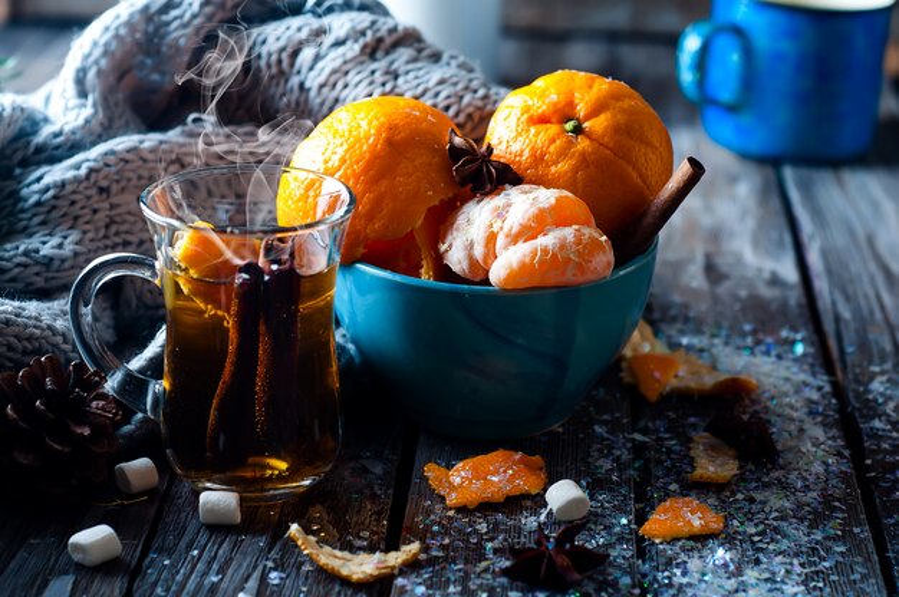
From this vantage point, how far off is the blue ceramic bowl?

672 mm.

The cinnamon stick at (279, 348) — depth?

641 mm.

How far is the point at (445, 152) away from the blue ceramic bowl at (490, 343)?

77 mm.

